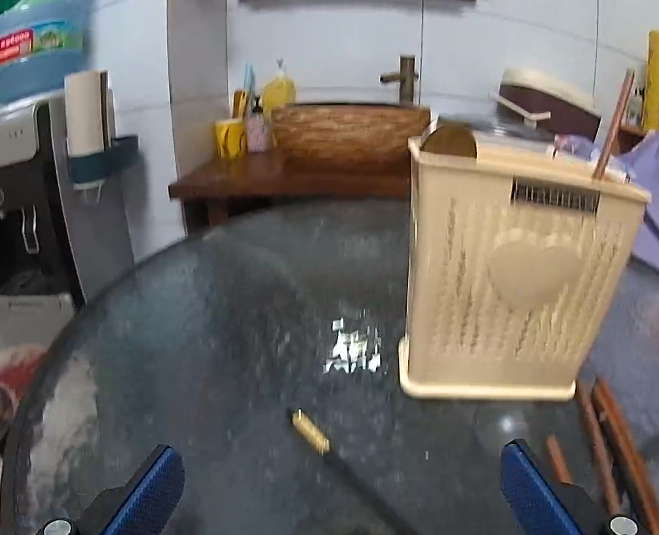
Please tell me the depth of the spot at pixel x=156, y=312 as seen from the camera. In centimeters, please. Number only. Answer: 36.0
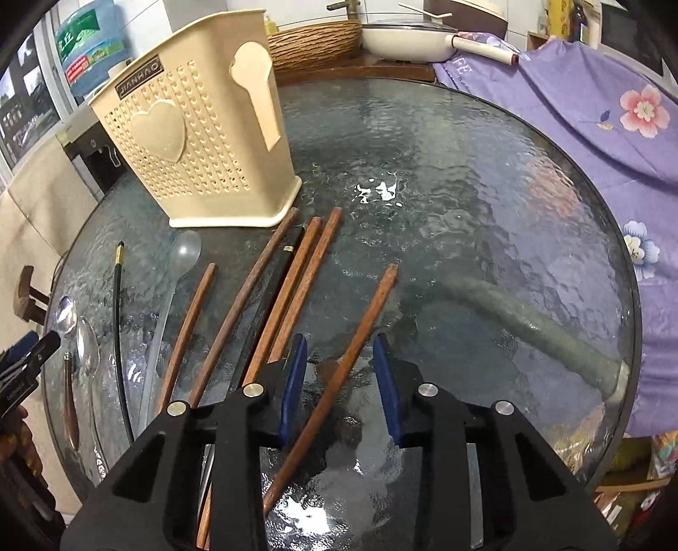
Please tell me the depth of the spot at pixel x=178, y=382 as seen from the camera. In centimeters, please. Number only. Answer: 12.8
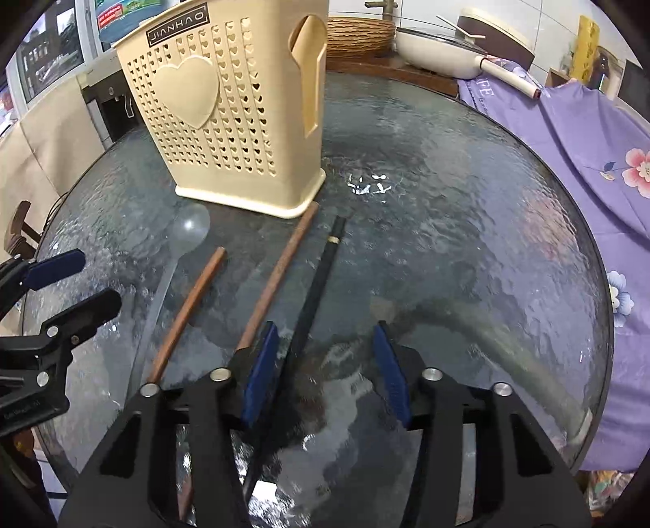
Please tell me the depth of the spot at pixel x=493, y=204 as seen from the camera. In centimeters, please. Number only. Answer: 19.1
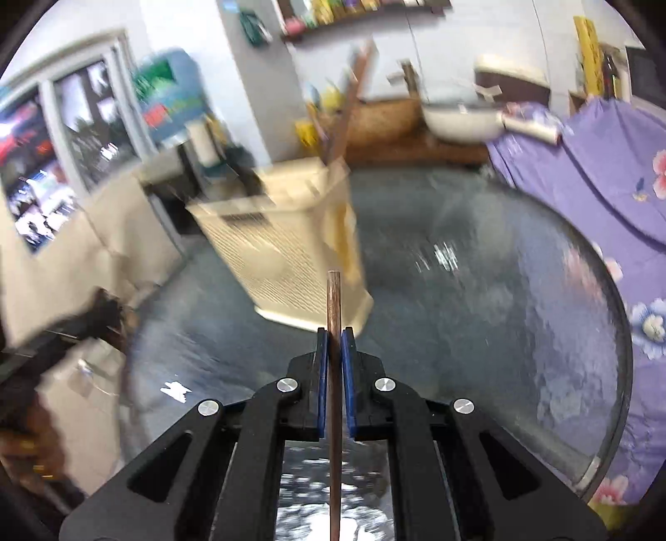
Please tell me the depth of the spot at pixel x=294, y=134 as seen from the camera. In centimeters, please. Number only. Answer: 105.5
